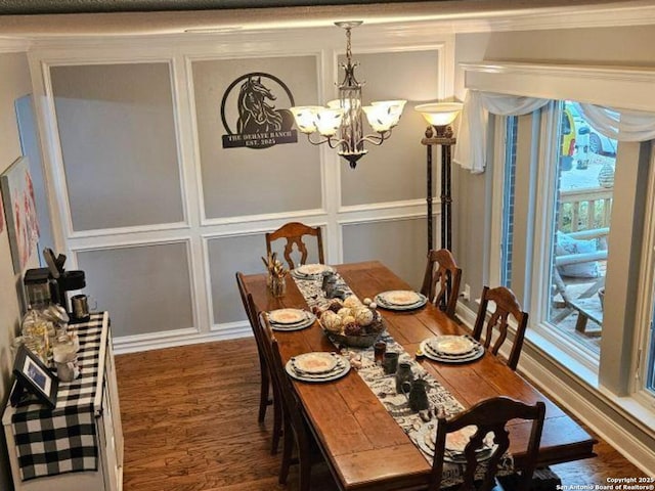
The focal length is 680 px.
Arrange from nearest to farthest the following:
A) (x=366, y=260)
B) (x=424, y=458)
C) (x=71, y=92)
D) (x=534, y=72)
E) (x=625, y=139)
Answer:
(x=424, y=458) → (x=625, y=139) → (x=534, y=72) → (x=71, y=92) → (x=366, y=260)

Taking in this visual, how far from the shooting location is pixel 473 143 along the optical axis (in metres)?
4.85

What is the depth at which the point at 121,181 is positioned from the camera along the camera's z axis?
4941 mm

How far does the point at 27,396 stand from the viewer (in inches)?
111

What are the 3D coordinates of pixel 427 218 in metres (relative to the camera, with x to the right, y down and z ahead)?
(0.80, -0.22, 5.45)

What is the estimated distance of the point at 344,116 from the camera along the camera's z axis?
399cm

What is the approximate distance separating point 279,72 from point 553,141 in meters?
2.02

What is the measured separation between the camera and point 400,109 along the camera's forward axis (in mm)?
3883

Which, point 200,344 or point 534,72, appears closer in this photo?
point 534,72

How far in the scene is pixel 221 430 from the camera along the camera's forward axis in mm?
4141

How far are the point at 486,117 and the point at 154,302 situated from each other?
2842 mm

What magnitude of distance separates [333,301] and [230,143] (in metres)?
1.87

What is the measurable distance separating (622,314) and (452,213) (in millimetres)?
2040

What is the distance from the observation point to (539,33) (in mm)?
4004

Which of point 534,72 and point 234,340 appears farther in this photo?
point 234,340

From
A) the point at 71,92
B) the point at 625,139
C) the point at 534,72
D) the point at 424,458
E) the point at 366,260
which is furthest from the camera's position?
the point at 366,260

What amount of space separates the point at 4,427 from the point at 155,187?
8.50 feet

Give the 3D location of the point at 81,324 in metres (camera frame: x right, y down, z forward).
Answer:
(-1.34, 0.43, 3.70)

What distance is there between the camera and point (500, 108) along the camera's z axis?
14.8 ft

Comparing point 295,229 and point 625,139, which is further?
point 295,229

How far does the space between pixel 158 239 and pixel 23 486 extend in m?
2.54

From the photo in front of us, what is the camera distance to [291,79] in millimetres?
5035

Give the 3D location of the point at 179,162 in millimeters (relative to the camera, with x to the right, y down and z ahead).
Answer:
(-1095, -617, 5016)
